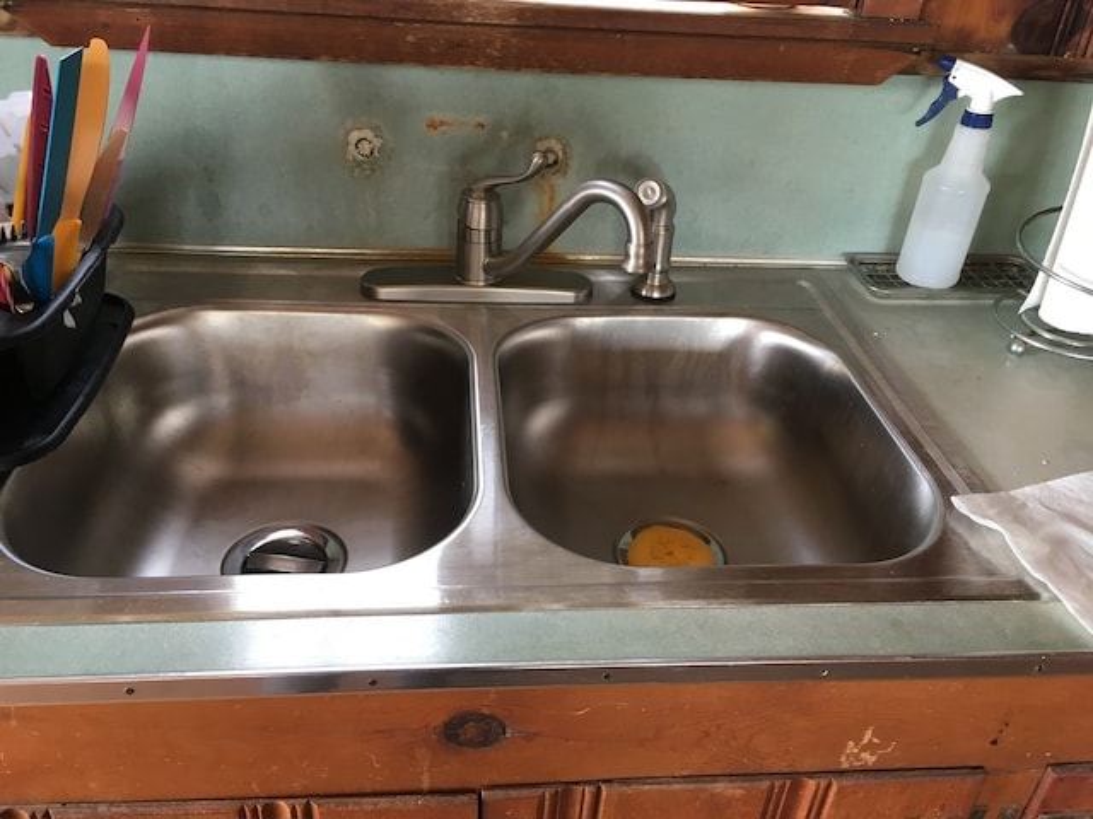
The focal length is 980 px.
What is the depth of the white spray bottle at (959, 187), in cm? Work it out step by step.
Endpoints: (982, 67), (909, 285)
Physical size ≈ 27.8 cm
Size in pixels = sqrt((982 - 909)^2 + (285 - 67)^2) = 230 px
Distance from the camera = focal length * physical size / size in pixels = 980 * 27.8 / 230 = 118.5 cm
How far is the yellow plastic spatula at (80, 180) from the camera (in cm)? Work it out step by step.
Endpoints: (101, 38), (58, 291)
Physical size ≈ 22.3 cm
Size in pixels = sqrt((101 - 58)^2 + (291 - 38)^2) = 257 px
Distance from the camera = focal length * physical size / size in pixels = 980 * 22.3 / 257 = 85.0 cm
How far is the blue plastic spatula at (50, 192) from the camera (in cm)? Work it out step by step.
Endpoints: (71, 52), (37, 304)
Physical size ≈ 21.3 cm
Size in pixels = sqrt((71 - 37)^2 + (304 - 52)^2) = 254 px
Distance from the camera = focal length * physical size / size in pixels = 980 * 21.3 / 254 = 82.2 cm
